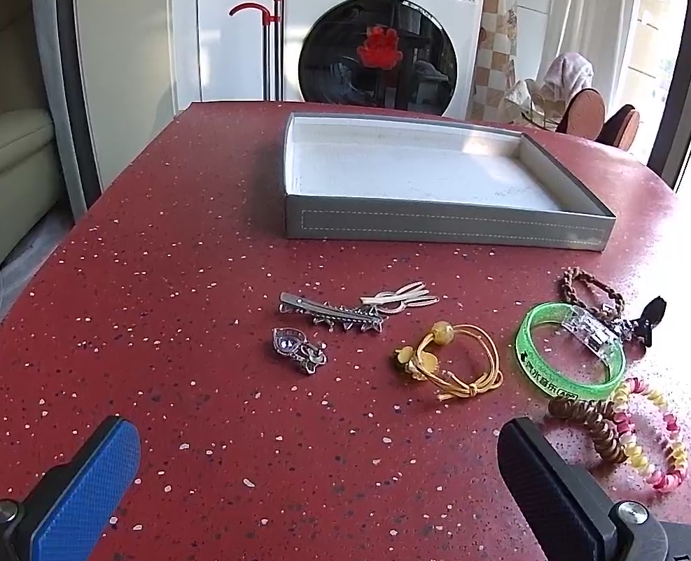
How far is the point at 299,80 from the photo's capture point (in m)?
1.234

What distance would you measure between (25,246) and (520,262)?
126.9 centimetres

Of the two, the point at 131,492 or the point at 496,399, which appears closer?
the point at 131,492

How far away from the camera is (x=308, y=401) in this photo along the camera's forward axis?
0.683ft

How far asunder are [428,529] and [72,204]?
4.341 ft

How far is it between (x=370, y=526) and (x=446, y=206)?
22.6 centimetres

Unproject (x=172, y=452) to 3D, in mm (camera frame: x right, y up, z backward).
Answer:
(-79, -79, -177)

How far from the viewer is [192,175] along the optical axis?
404 mm

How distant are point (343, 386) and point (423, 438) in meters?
0.049

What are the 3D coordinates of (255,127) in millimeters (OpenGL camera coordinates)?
(-113, 197, -521)

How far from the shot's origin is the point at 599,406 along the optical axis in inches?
7.89

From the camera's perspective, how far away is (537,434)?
9.5cm

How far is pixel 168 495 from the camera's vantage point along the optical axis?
15.9cm

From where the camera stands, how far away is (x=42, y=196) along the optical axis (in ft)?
3.211

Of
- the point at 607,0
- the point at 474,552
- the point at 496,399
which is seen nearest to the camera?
the point at 474,552

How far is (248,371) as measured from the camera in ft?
0.722

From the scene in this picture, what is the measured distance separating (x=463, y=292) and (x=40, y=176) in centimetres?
117.1

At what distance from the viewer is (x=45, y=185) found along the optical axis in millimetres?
985

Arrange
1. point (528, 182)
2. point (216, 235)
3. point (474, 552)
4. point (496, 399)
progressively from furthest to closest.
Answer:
1. point (528, 182)
2. point (216, 235)
3. point (496, 399)
4. point (474, 552)

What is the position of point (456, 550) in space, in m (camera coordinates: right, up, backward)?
(0.048, -0.112, -0.151)

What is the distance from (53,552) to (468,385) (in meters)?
0.199

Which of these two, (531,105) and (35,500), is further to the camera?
(531,105)

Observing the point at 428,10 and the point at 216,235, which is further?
the point at 428,10
